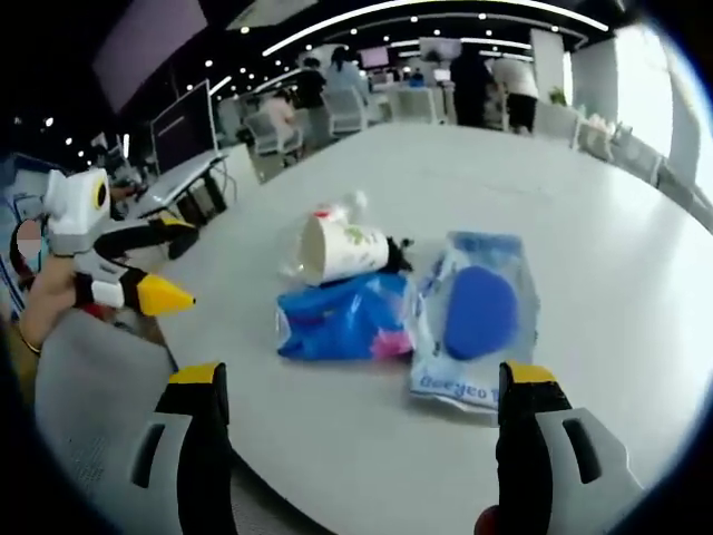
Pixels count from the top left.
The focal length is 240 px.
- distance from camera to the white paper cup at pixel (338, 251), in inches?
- 8.9 inches
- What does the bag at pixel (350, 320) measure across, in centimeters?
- 7.3 centimeters
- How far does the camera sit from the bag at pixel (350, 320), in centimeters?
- 20.4 centimeters
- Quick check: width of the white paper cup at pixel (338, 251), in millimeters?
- 54 millimeters
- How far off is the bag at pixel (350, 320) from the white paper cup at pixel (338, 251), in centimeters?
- 6.7 centimeters
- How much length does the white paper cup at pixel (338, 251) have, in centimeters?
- 9.4 centimeters
